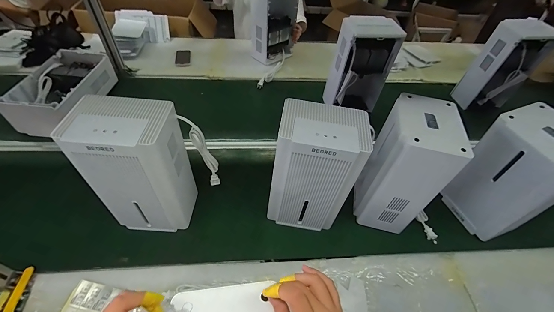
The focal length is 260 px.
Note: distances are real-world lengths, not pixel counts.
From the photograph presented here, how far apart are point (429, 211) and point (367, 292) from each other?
385 mm

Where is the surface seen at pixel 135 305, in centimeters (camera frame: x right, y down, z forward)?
(-13.9, 14.7, 25.9)

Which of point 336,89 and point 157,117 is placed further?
point 336,89

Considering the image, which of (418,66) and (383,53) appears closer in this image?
(383,53)

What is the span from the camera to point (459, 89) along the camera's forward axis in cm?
120.0

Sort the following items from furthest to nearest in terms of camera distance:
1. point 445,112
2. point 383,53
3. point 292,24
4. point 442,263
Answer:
point 292,24 > point 383,53 > point 442,263 > point 445,112

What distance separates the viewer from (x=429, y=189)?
2.055 feet

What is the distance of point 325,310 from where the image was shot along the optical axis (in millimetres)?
282

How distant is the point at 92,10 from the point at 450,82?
5.338ft

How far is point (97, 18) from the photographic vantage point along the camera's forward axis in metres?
1.03

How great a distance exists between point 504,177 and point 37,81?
1488 millimetres

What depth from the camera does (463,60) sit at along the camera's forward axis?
1442 mm

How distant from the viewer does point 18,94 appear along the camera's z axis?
0.89 metres

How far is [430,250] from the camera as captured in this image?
2.508 ft

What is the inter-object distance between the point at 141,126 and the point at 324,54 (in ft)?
4.95

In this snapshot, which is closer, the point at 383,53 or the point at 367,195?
the point at 367,195

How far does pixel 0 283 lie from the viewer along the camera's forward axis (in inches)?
23.06

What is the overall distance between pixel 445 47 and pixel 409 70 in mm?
418

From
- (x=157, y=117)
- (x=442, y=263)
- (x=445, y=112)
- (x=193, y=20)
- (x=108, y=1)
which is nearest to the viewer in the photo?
(x=157, y=117)

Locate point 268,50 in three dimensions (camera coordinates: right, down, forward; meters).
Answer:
(-0.042, -0.526, 1.314)

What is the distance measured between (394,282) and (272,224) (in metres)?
0.42

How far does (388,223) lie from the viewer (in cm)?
75.3

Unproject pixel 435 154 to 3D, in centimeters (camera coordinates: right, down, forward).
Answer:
(33.1, -0.3, 55.0)
